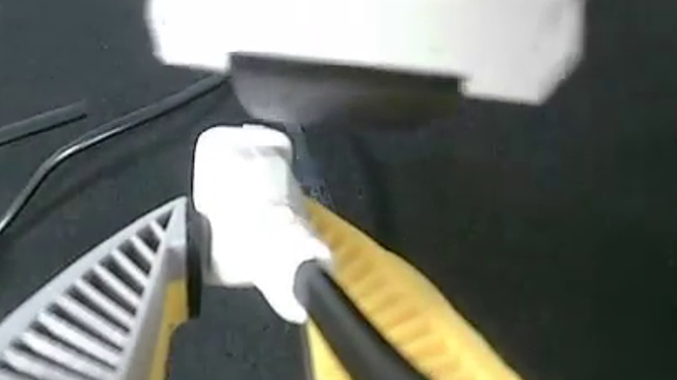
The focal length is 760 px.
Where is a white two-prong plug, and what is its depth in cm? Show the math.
Pixel: (237, 181)
Edges: (211, 236), (305, 213)
Size in pixels = √((305 - 211)² + (236 - 213)²) = 97 px
Physical size ≈ 1.5 cm
Distance from the camera = focal length × physical size / size in pixels = 760 × 1.5 / 97 = 11.8 cm
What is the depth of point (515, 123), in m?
0.221
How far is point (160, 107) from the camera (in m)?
0.285
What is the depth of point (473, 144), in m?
0.223
